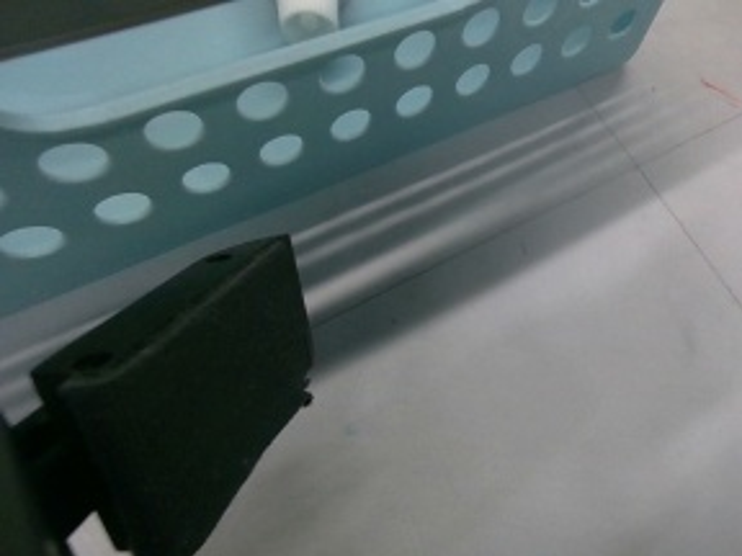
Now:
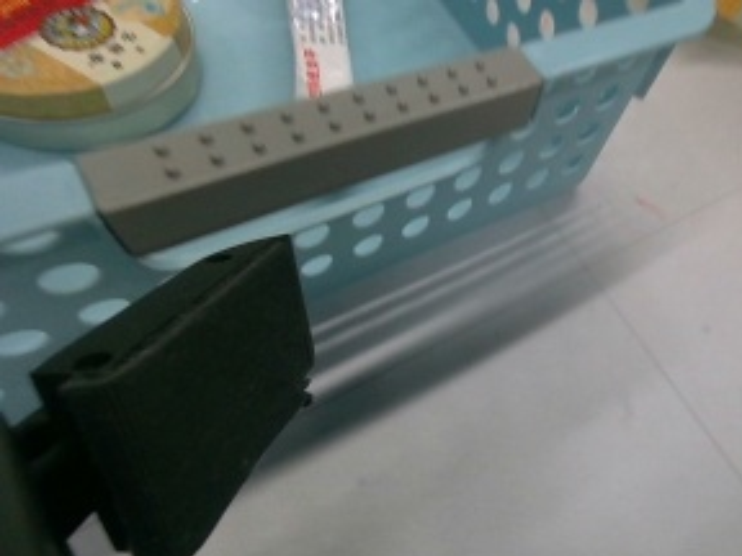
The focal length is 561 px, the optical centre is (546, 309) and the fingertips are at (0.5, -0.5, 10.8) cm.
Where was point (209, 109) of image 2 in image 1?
out of view
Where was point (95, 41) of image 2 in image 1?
out of view
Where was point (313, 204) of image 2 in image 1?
[253, 46]
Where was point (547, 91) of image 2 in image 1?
out of view
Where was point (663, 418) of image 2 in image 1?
[734, 355]
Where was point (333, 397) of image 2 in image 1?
[323, 320]
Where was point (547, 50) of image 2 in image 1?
out of view
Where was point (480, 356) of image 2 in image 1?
[502, 275]
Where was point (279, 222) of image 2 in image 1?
[205, 70]
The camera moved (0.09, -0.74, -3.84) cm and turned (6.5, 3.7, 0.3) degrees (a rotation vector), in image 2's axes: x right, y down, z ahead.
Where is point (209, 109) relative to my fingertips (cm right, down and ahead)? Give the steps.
Match in image 1: out of view, so can't triangulate
Depth by eye ≈ 18.8 cm
Right of the camera = (x − centre x) × depth ÷ focal length = (209 − 546) × 18.8 ÷ 561 = -11.3 cm
Down from the camera = (y − centre y) × depth ÷ focal length = (109 − 309) × 18.8 ÷ 561 = -6.7 cm
From the fingertips = (right, down, depth) − fingertips = (-11.3, -6.7, 18.8) − (0.5, -0.5, 10.8) = (-11.8, -6.2, 8.0) cm
Between the fingers? no
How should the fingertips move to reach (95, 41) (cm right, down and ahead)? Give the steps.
Match in image 1: out of view, so can't triangulate
Depth by eye ≈ 16.3 cm
Right of the camera = (x − centre x) × depth ÷ focal length = (95 − 546) × 16.3 ÷ 561 = -13.1 cm
Down from the camera = (y − centre y) × depth ÷ focal length = (41 − 309) × 16.3 ÷ 561 = -7.8 cm
From the fingertips = (right, down, depth) − fingertips = (-13.1, -7.8, 16.3) − (0.5, -0.5, 10.8) = (-13.6, -7.3, 5.5) cm
Between the fingers? no
